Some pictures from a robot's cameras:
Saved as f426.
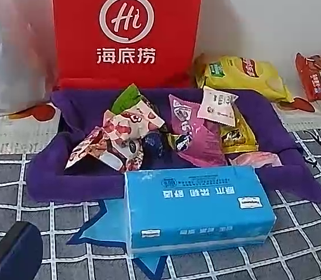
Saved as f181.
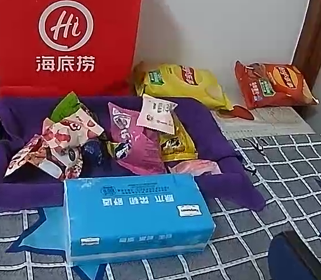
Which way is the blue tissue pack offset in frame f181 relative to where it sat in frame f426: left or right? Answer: left
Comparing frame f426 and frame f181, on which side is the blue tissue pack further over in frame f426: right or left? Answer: right
